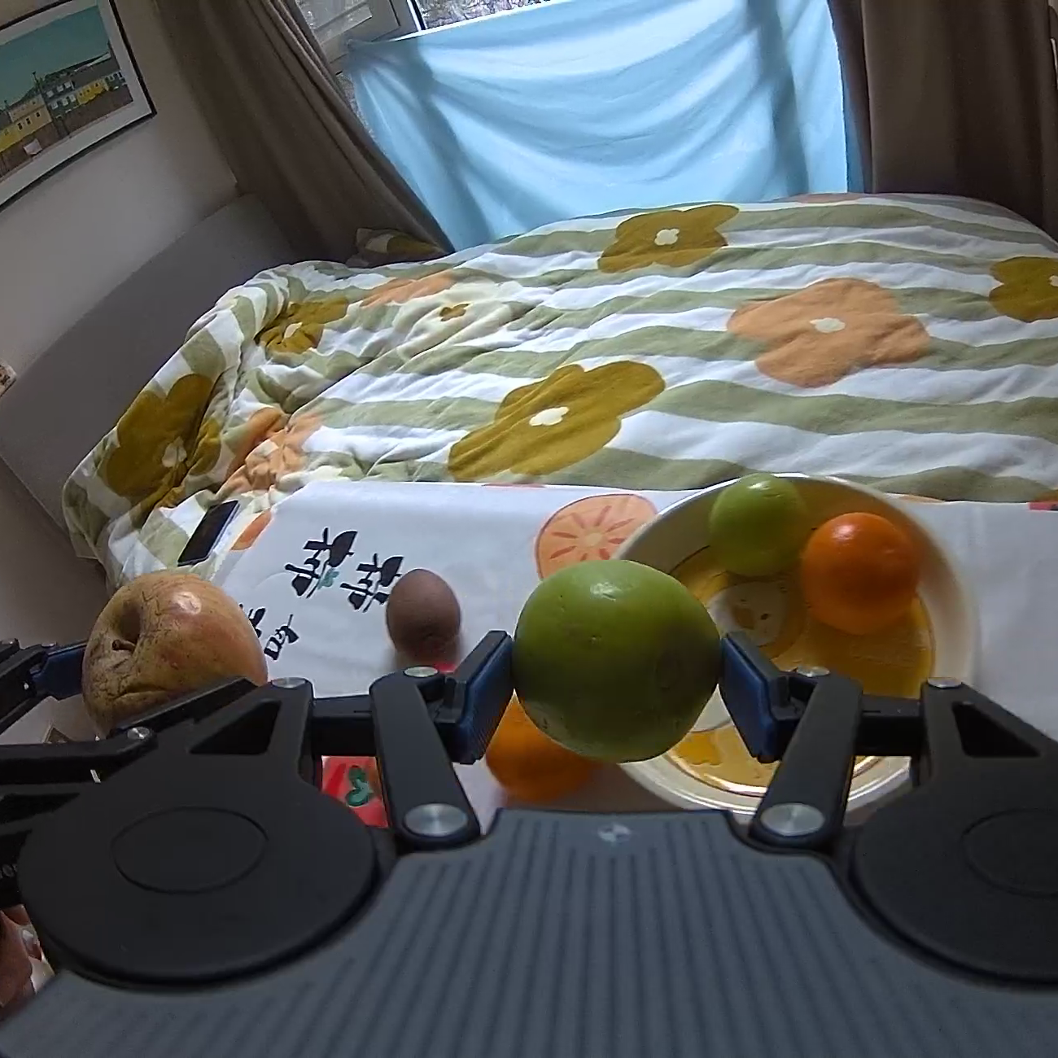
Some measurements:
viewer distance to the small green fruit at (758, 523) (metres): 0.30
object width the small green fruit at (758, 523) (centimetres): 5
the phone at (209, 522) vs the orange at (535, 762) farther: phone
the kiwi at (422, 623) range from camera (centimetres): 34
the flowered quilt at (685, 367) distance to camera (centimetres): 80
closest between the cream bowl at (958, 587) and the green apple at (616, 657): green apple
